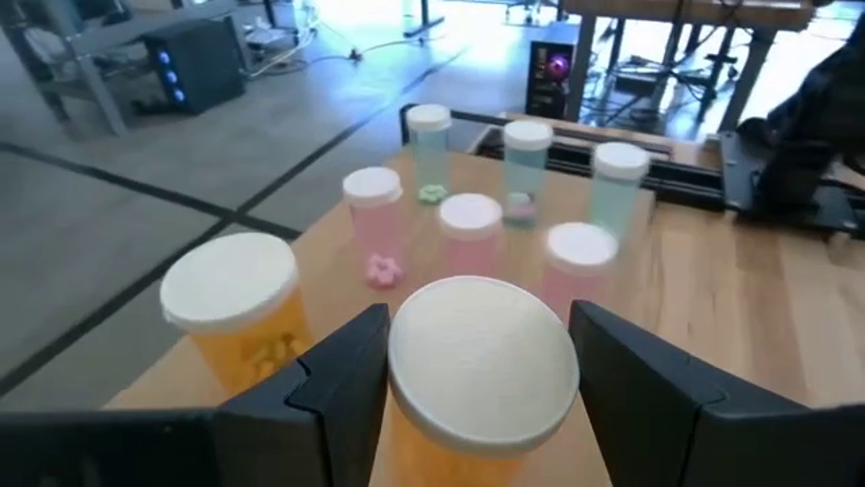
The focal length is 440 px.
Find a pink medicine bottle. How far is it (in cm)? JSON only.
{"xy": [371, 184], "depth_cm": 20.5}
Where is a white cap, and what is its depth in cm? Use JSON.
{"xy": [230, 282], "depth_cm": 14.9}
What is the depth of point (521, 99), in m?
2.864
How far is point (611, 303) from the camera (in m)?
0.223
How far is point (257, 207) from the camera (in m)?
2.006
